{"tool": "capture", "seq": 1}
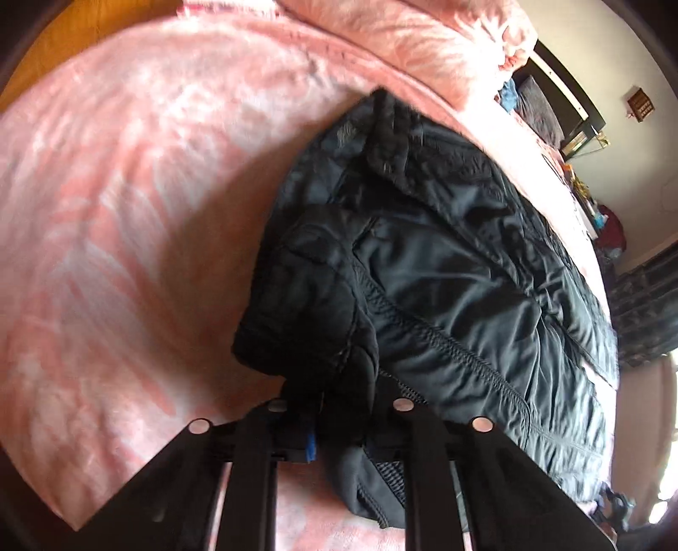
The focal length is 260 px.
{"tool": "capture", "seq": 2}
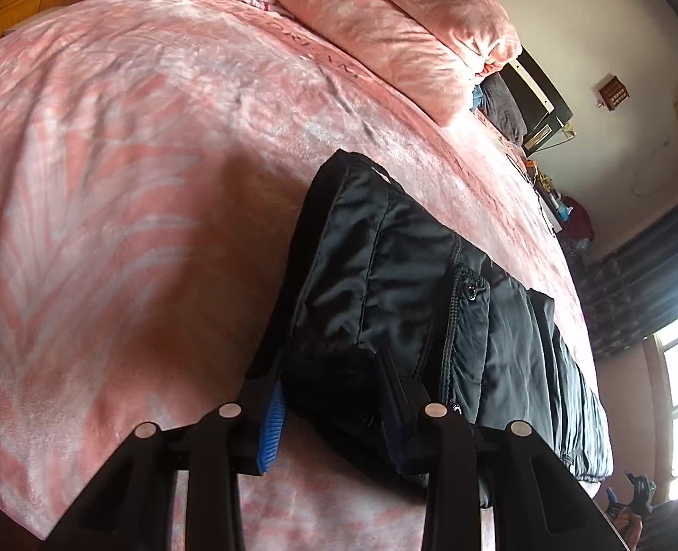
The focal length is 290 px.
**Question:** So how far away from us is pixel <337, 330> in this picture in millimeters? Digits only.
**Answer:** 120

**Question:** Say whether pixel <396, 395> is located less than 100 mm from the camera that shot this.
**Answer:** yep

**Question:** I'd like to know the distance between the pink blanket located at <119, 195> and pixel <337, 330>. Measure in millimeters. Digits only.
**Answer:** 134

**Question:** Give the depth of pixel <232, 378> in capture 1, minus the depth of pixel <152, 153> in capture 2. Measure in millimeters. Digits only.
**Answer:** -31

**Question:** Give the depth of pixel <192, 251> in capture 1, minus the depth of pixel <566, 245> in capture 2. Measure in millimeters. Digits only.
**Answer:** -1724

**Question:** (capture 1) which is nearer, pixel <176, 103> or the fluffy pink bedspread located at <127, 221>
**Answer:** fluffy pink bedspread located at <127, 221>

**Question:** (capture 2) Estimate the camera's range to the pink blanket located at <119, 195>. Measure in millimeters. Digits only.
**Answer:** 119

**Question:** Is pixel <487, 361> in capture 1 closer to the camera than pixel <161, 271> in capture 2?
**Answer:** nope

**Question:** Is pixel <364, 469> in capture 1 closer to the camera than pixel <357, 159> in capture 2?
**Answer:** yep

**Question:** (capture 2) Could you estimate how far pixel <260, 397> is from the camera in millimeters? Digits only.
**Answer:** 83

